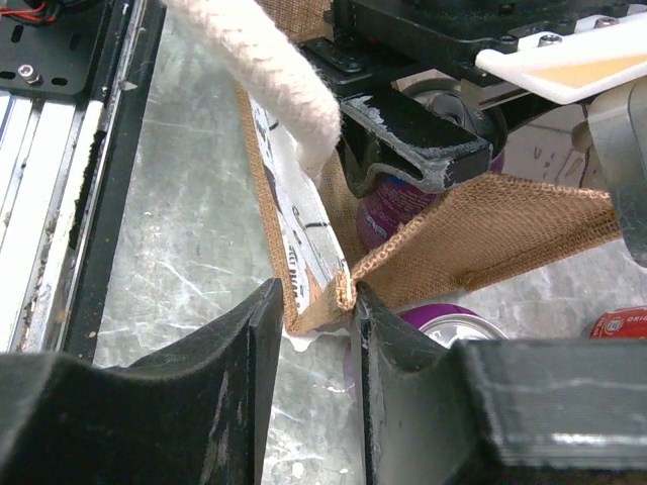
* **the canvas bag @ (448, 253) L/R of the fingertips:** Right
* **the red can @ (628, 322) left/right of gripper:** Right
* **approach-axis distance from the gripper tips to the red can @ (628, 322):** 3.8 cm
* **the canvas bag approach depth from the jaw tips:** 3.4 cm
